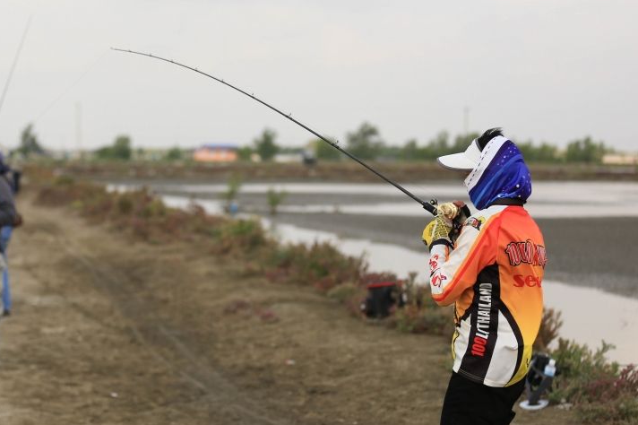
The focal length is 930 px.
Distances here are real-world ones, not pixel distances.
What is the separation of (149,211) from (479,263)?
21.7m

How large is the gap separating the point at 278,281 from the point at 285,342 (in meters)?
3.98

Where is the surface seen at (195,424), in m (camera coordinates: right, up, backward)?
(-1.07, -1.84, -8.02)

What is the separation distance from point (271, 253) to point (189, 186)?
39.7 m

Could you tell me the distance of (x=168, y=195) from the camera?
45.4 meters

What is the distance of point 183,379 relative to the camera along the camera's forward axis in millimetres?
9685

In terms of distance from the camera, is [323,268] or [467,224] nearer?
[467,224]

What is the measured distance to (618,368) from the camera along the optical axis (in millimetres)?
7906

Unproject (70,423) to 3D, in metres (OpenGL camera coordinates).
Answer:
(-2.15, -1.83, -7.93)

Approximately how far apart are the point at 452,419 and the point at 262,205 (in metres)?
33.3

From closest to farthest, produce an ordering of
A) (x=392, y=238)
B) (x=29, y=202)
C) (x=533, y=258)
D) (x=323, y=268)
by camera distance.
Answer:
(x=533, y=258)
(x=323, y=268)
(x=392, y=238)
(x=29, y=202)

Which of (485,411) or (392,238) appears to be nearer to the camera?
(485,411)

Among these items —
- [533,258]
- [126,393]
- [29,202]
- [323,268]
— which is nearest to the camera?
[533,258]

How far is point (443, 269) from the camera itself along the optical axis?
4.16 m

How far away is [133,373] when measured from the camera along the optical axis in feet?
32.6

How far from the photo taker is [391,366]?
9.42 meters

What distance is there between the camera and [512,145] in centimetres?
430

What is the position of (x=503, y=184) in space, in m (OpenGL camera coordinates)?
(0.83, 0.13, -4.24)

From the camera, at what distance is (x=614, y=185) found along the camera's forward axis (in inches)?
2116

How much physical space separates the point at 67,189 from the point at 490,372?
35.0 m

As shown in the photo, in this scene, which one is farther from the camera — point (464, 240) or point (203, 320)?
point (203, 320)

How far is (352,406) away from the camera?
841 centimetres

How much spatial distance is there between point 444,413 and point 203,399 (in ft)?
16.4
